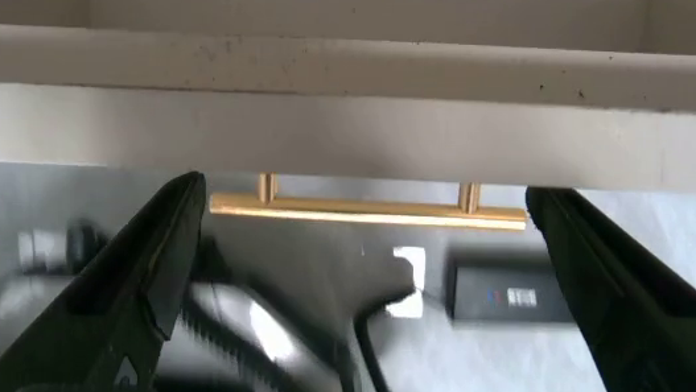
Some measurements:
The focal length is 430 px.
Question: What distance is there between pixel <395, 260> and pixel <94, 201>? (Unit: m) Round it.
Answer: 0.49 metres

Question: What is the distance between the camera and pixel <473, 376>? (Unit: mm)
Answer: 729 millimetres

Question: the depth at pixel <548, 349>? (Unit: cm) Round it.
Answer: 72 centimetres

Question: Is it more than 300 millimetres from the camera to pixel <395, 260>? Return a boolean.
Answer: True

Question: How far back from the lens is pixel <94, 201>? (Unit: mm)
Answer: 671 millimetres

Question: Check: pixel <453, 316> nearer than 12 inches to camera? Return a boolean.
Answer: False

